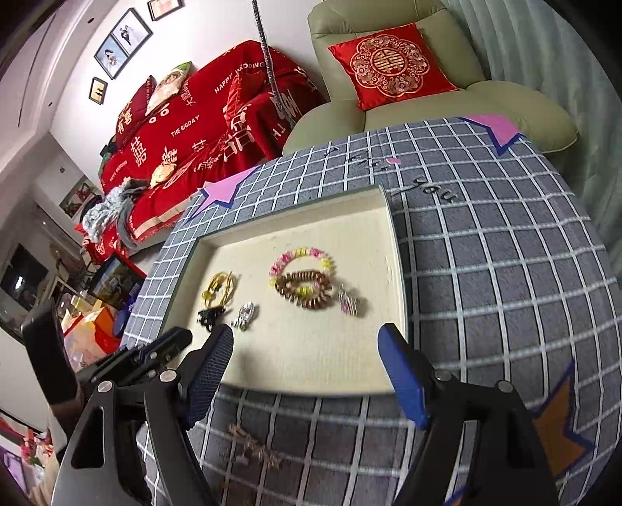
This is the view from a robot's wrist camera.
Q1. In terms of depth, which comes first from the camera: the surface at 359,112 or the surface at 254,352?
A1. the surface at 254,352

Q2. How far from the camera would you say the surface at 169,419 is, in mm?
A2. 54 mm

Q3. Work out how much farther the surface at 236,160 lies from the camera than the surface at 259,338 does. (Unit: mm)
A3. 652 mm

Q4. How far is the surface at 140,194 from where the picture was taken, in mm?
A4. 1521 mm

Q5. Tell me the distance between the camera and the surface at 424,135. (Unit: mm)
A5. 320 mm

